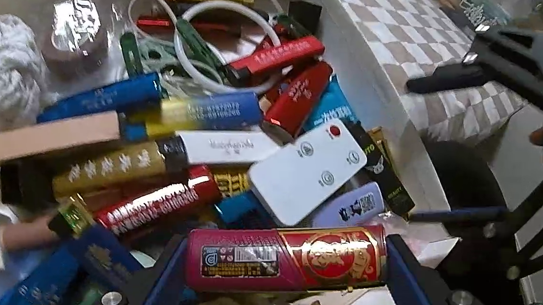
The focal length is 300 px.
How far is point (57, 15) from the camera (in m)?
0.131
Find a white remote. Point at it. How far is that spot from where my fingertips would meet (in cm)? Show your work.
Where the fingertips would meet: pixel (283, 239), depth: about 13.1 cm
White remote: pixel (306, 172), depth: about 16.6 cm
Ahead = object depth - fingertip depth = 16.6 - 13.1 = 3.5 cm
Right of the fingertips: about 1.3 cm
Down from the fingertips: about -2.9 cm
Distance = sqrt(ahead^2 + right^2 + down^2) = sqrt(3.5^2 + 1.3^2 + (-2.9)^2) = 4.7 cm
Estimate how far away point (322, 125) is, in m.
0.185
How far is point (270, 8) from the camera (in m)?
0.224
